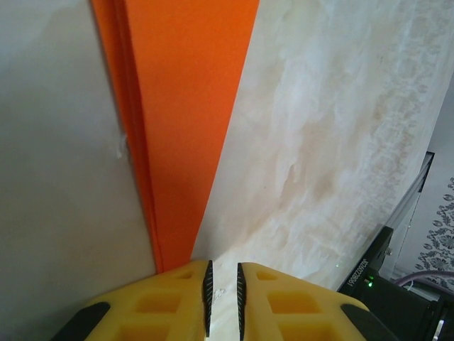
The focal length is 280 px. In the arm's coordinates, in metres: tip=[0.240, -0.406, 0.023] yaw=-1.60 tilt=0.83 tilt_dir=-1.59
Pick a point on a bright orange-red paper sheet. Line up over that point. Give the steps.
Bright orange-red paper sheet: at (175, 52)
Where the gripper would land: (209, 264)
Gap right in the picture ≈ -0.011 m
Gap up in the picture ≈ 0.069 m
Picture right, in the arm's axes = (cos(yaw), sin(yaw)) = (cos(-1.60), sin(-1.60)) = (-0.029, -1.000)
Picture up, in the arm's axes = (-sin(yaw), cos(yaw)) = (1.000, -0.029)
Move = gap right · picture right + gap up · picture up = -0.011 · (-0.029, -1.000) + 0.069 · (1.000, -0.029) = (0.069, 0.009) m
Goal = tip + move = (0.240, -0.406) + (0.069, 0.009) = (0.309, -0.397) m
Distance to move = √(0.069² + 0.009²) = 0.070 m
Lined up to begin with (within 0.02 m)? 0.070 ≥ 0.02, so no
